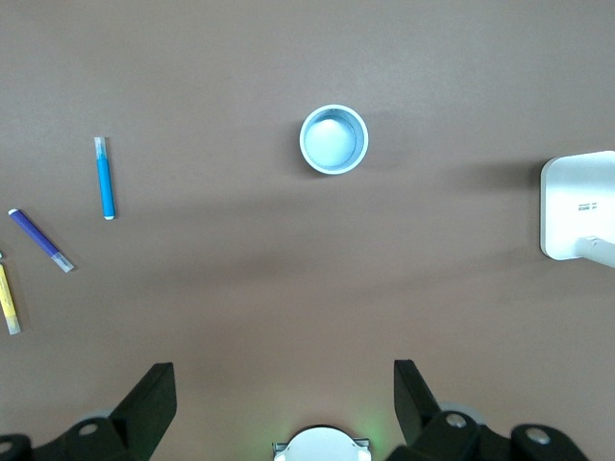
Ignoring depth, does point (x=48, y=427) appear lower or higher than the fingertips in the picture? In the picture, point (x=48, y=427) appears lower than the fingertips.
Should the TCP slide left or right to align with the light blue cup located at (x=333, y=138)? Hmm, right.
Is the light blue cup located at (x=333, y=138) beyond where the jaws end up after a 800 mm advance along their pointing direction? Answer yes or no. no
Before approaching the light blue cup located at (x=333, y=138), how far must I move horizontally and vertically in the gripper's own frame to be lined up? You'd move 51 mm right and 153 mm up.
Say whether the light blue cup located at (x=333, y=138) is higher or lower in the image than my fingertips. The light blue cup located at (x=333, y=138) is higher in the image.
